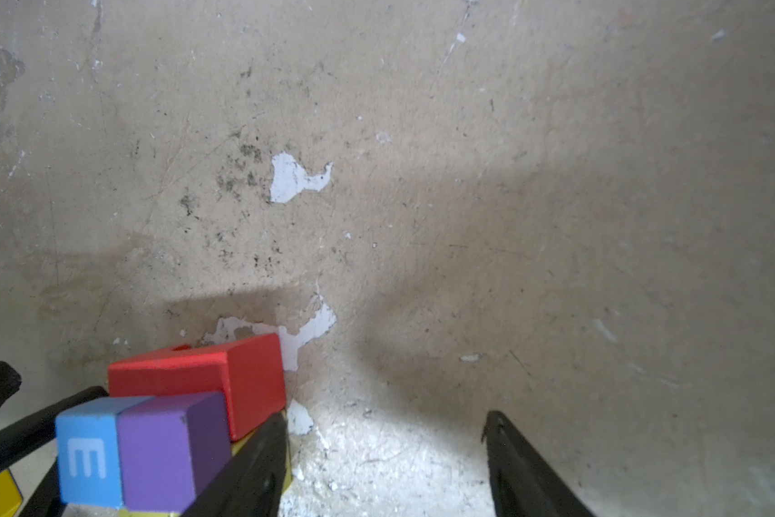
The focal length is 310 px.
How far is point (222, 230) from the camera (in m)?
0.145
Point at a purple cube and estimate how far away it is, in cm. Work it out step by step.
Position in the image: (175, 442)
Edge pixels: (120, 458), (230, 448)
Apparent span = √((230 - 120)² + (458 - 448)²) = 110 px
Physical span ≈ 3.6 cm
Distance from the camera = focal length · physical span / apparent span = 310 · 3.6 / 110 = 10.1 cm
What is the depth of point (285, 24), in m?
0.138
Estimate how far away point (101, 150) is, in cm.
16.9
